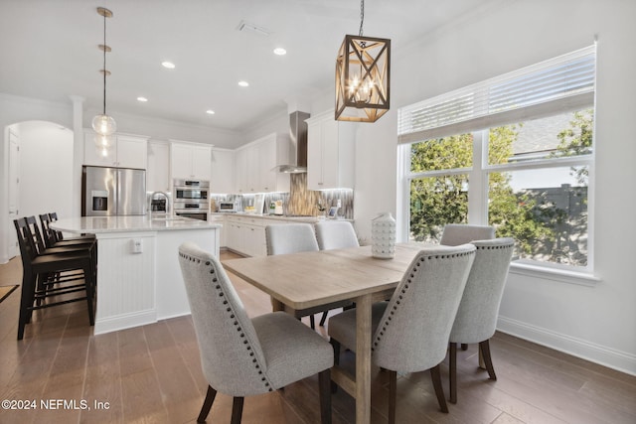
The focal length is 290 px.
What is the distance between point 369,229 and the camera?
3.98 m

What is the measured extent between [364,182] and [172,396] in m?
3.19

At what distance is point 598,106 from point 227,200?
685 centimetres

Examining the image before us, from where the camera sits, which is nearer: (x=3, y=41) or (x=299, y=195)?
(x=3, y=41)

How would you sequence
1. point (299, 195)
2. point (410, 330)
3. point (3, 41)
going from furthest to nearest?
point (299, 195)
point (3, 41)
point (410, 330)

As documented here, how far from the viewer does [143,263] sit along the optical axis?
2648 mm

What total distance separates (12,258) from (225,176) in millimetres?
4140

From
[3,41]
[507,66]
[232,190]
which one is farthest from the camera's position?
[232,190]

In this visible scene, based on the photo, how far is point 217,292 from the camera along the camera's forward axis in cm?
103

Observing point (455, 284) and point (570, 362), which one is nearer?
point (455, 284)

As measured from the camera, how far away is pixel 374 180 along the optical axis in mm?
3910

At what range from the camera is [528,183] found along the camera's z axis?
2.58 metres

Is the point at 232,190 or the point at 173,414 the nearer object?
the point at 173,414

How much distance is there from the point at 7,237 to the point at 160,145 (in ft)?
9.90

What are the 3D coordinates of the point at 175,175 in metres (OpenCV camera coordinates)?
(-3.10, -0.80, 6.26)

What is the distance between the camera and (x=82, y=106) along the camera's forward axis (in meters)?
5.45

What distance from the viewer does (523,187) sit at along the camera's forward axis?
262 cm

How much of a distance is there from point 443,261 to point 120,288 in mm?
2690

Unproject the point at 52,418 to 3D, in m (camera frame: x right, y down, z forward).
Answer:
(-1.39, 1.08, 1.50)

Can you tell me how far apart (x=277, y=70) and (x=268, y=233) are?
9.20ft

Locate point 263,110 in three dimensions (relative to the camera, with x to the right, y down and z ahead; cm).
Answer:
(-109, -204, 580)

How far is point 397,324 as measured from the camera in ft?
4.17

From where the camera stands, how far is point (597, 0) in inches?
82.6
